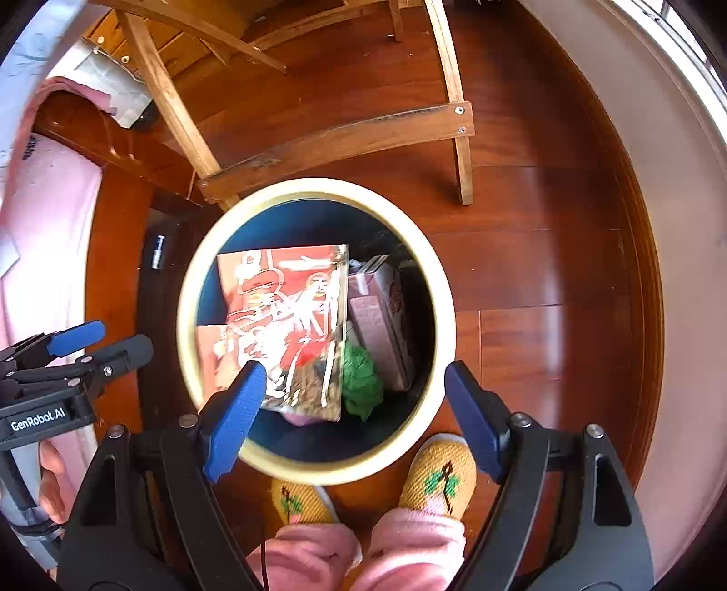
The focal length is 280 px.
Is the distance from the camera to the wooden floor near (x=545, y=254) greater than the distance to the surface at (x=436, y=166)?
no
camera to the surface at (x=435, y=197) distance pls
about 44.8 cm
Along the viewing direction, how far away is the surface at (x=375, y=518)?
about 38.5 cm
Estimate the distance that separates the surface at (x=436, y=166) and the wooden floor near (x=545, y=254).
about 24.6 cm
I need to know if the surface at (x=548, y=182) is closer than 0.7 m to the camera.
yes
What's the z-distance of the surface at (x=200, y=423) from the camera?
about 6.2 cm
